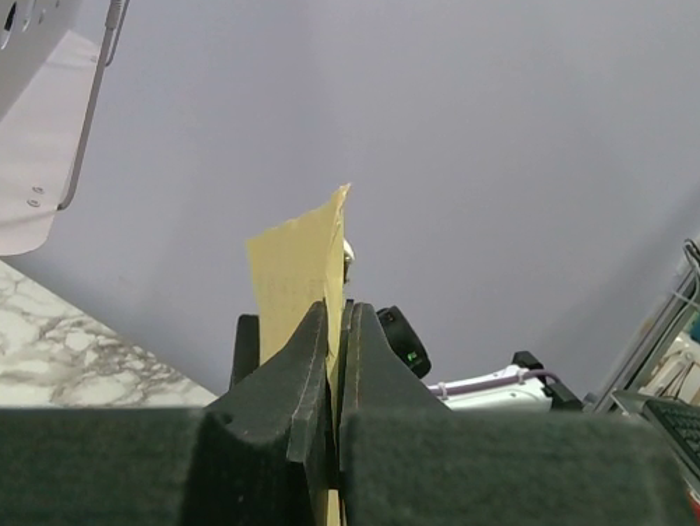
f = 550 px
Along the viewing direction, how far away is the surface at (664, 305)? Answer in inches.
29.3 in.
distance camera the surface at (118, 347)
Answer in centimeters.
92.8 cm.
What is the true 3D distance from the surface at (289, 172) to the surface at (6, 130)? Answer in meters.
0.597 m.
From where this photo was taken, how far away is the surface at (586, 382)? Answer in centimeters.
80.8 cm.
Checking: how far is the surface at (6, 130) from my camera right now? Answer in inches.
11.1 in.
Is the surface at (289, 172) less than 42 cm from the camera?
No.
